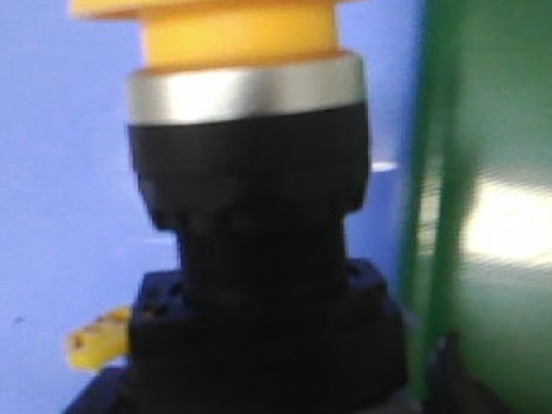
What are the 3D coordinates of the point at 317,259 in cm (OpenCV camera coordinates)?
(0.5, 0.6, 10.5)

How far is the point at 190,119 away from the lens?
0.099m

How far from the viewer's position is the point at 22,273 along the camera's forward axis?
0.879 feet

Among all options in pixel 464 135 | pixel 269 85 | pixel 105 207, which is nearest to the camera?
pixel 269 85

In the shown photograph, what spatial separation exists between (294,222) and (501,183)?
0.322ft

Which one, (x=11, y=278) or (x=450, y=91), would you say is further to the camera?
(x=11, y=278)

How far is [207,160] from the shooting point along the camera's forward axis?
99mm

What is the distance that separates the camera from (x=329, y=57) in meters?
0.102

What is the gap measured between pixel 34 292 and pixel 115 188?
0.041 metres

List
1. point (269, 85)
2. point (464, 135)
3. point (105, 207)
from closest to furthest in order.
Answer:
point (269, 85)
point (464, 135)
point (105, 207)

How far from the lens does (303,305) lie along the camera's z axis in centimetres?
10.4

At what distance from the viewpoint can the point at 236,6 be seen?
9.8 centimetres

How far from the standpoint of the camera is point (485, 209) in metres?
0.188

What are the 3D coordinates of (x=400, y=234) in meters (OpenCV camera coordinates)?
(0.028, 0.006, 0.195)

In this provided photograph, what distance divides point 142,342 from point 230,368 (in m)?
0.011

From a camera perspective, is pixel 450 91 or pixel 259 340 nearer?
pixel 259 340

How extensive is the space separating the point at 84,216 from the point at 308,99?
0.178 meters

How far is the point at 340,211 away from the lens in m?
0.104

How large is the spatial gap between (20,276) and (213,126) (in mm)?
187

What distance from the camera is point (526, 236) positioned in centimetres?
18.7

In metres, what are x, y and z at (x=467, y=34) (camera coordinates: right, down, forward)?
(0.041, -0.037, 0.187)

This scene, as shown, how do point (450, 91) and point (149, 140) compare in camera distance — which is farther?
point (450, 91)

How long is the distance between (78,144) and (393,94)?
96 mm
